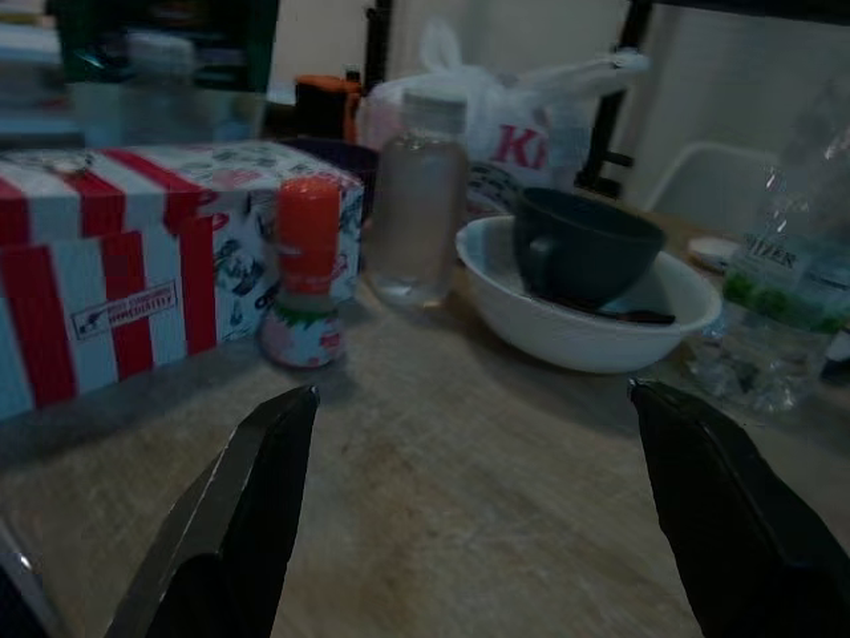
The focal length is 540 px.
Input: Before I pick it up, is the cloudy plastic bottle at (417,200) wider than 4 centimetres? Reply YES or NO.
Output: YES
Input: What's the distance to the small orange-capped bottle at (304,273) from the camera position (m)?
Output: I'd estimate 0.308 metres.
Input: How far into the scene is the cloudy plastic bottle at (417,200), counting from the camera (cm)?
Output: 37.2 centimetres from the camera.
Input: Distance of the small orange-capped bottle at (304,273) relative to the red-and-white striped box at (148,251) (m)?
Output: That's roughly 0.082 metres.
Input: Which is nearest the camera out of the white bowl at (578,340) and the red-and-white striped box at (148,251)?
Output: The red-and-white striped box is nearer the lens.
